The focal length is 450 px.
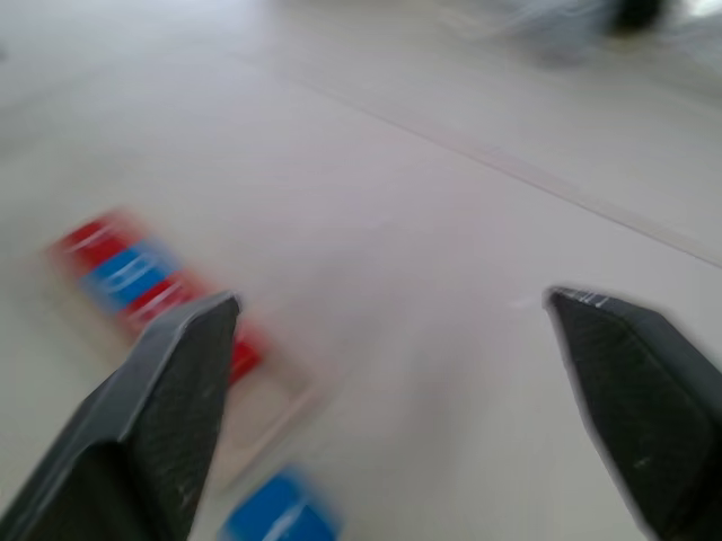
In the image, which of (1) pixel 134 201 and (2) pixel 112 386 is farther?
(1) pixel 134 201

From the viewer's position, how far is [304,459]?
17.2cm

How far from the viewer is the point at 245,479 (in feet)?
0.55

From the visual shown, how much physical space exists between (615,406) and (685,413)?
0.02 m

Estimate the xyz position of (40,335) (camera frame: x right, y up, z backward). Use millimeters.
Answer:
(-146, -30, -203)

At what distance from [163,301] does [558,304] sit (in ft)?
0.56

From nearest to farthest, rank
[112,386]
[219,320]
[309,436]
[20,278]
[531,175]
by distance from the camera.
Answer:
[112,386]
[219,320]
[309,436]
[20,278]
[531,175]

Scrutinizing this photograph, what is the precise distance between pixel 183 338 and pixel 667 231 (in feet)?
0.90

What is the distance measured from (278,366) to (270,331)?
18 millimetres

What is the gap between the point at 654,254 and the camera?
239mm

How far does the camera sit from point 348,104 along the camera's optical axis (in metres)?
0.32

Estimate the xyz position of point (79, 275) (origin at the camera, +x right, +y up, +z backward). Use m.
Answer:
(-0.137, -0.002, -0.219)

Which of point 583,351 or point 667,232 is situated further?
point 667,232

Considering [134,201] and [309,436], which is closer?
[309,436]

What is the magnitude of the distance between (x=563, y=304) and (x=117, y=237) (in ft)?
0.70

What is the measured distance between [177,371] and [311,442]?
122mm

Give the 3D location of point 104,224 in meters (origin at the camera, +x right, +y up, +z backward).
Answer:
(-0.132, 0.024, -0.232)

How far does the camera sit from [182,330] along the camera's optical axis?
0.07 metres

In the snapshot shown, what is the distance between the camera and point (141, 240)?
0.745ft

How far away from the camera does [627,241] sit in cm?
24.5

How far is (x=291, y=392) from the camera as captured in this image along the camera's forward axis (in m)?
0.19

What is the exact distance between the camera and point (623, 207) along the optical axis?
0.860ft

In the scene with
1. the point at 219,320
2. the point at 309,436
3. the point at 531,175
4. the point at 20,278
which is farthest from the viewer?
the point at 531,175
